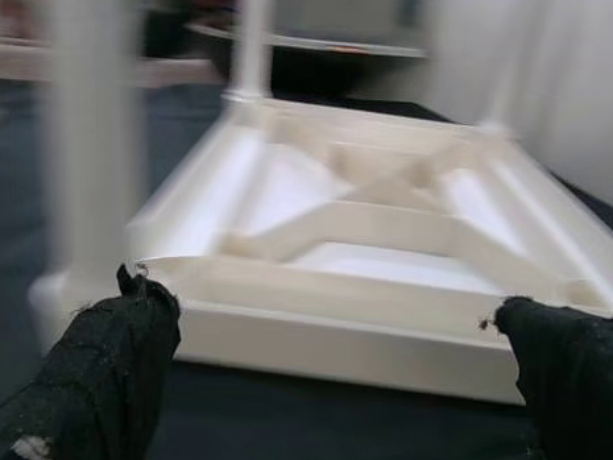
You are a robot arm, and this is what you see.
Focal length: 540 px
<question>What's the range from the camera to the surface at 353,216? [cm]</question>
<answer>39 cm.</answer>
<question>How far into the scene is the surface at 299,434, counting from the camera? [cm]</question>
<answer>22 cm.</answer>
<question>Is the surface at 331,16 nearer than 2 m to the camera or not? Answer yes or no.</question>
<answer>Yes.</answer>
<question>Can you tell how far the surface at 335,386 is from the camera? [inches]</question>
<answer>10 in.</answer>
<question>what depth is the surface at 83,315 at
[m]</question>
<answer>0.09 m.</answer>
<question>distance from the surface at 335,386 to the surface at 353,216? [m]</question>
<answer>0.16 m.</answer>
